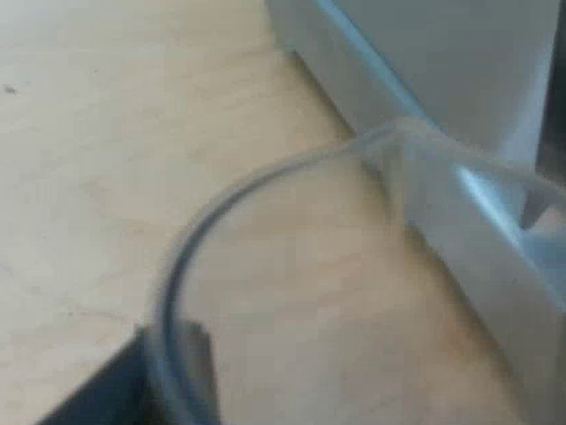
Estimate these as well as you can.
The camera is separated from the surface at x=535, y=268 by 17.6 centimeters.
As the crow flies, the surface at x=418, y=145 to the surface at x=133, y=136 is 11.5 centimeters.
The range from the camera to the surface at x=133, y=136 is 28.9 centimeters.
Looking through the camera, the surface at x=547, y=336 is about 17.9 centimeters away.
Along the camera's viewing axis, the surface at x=418, y=145 is 21.4 centimeters out.
Between the surface at x=428, y=14 and the surface at x=15, y=98, the one closer to the camera is the surface at x=428, y=14.
The distance from the camera to the surface at x=110, y=345 comes out to 22.6 centimeters.
The straight-line distance between the surface at x=428, y=14 and the surface at x=547, y=336 is 8.0 centimeters.
